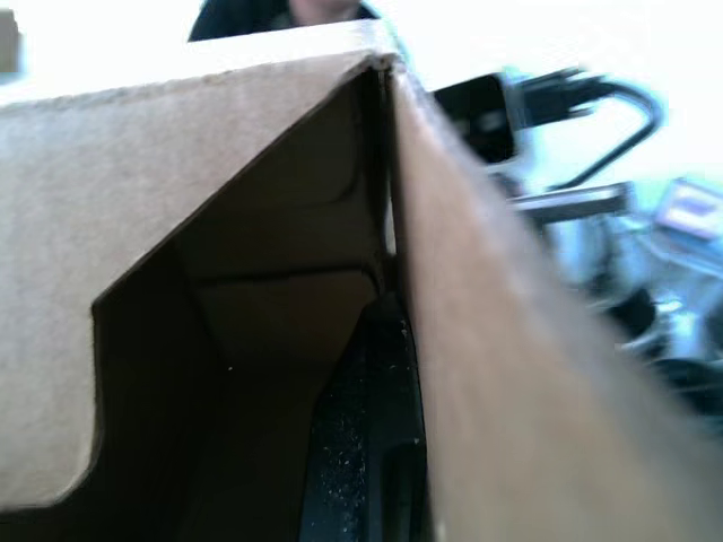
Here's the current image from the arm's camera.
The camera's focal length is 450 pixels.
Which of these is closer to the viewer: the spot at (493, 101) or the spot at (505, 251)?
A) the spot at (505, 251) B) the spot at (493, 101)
A

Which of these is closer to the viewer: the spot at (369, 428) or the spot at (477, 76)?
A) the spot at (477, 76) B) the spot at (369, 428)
B

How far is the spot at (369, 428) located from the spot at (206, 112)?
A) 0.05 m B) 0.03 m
A

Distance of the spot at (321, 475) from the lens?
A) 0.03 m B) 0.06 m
B

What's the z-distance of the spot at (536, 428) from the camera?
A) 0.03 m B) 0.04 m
B

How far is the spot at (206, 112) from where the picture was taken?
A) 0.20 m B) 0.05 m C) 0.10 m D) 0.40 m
B

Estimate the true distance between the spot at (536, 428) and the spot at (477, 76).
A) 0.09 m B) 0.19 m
B

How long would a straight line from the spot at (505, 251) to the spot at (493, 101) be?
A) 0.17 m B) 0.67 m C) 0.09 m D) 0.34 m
A

